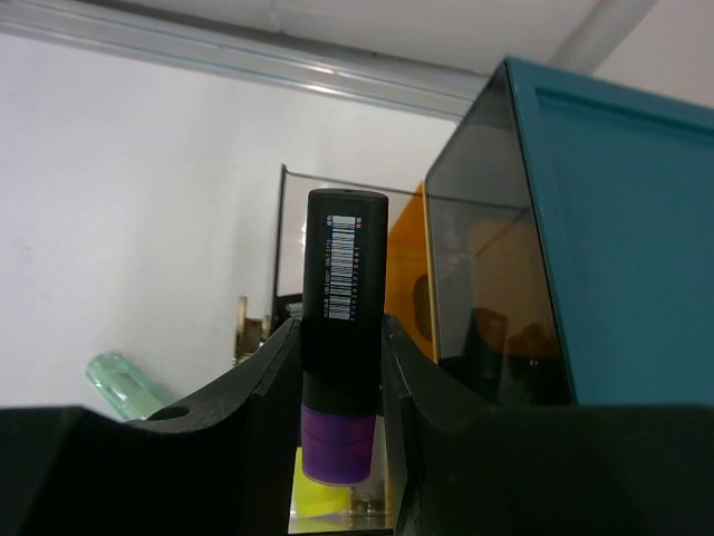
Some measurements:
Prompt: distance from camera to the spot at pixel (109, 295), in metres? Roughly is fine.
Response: It's roughly 0.31 metres from the lens.

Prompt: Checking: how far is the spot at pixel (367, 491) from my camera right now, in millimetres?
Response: The depth is 257 millimetres.

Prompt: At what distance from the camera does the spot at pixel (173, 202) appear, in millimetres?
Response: Its depth is about 354 millimetres.

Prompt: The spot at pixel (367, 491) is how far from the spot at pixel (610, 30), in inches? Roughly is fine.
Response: It's about 23 inches.

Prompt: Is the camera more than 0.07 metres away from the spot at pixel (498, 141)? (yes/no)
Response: yes

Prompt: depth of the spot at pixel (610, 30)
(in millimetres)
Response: Looks like 536 millimetres.

